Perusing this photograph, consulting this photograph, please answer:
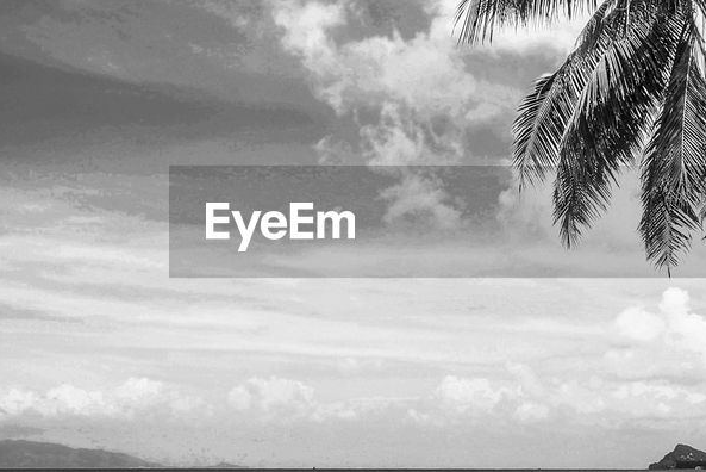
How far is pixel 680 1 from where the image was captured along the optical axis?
41.0ft

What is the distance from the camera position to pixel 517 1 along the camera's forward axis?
1311 centimetres

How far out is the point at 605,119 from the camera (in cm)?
1322

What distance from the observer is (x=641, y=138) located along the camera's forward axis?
45.3 feet

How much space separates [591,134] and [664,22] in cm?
194

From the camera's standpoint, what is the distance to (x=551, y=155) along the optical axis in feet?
42.2

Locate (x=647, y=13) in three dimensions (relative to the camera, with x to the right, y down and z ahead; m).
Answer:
(4.28, -3.23, 12.45)

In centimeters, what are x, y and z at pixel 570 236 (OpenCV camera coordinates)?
(357, 0, 1410)

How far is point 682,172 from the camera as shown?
39.3 ft

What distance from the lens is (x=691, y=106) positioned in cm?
1224

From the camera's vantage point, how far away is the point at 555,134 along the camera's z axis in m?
12.8

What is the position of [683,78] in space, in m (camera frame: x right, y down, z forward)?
(4.81, -2.29, 12.41)

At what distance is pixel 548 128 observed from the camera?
41.8 feet
